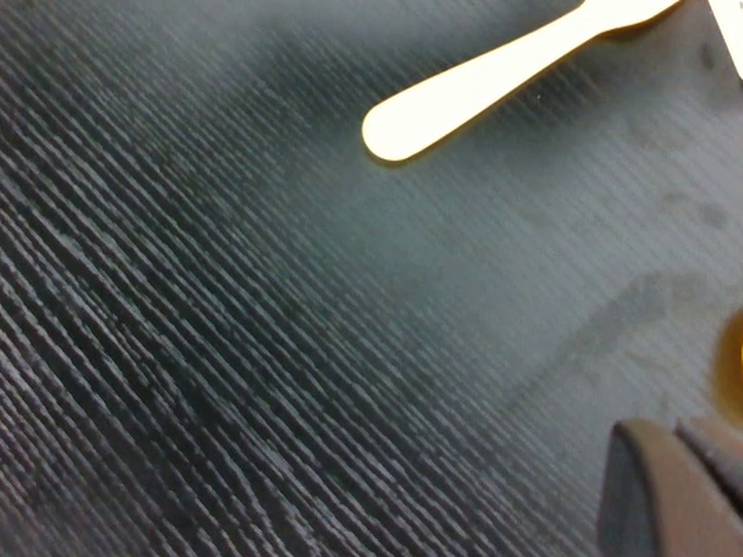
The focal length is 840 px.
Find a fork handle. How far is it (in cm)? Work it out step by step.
Position in the image: (417, 117)
Edges: (469, 62), (493, 104)
Size in pixels = sqrt((493 - 469)**2 + (104 - 62)**2) = 48 px
Physical size ~ 2.0 cm
Depth = focal length * physical size / size in pixels = 840 * 2.0 / 48 = 35.0 cm
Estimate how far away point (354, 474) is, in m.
0.279
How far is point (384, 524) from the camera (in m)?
0.275
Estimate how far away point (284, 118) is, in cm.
31.8
